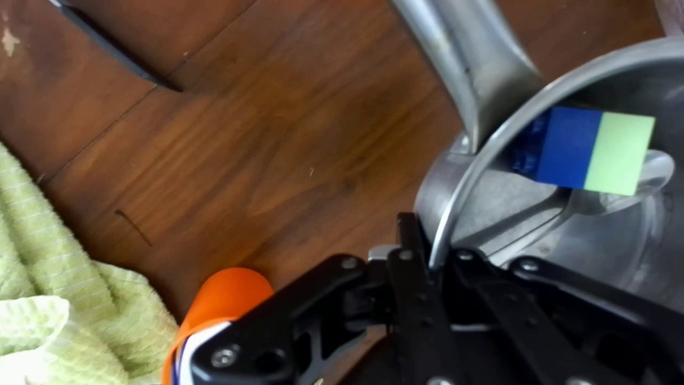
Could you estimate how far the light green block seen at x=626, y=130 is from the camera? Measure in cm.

12.8

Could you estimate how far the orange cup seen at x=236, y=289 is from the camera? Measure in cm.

26.9

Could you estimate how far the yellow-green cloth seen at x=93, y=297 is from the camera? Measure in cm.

26.8

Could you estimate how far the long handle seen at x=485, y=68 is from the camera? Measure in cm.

12.8

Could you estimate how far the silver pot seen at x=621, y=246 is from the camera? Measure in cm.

18.8

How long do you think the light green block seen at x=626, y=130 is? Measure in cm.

2.6

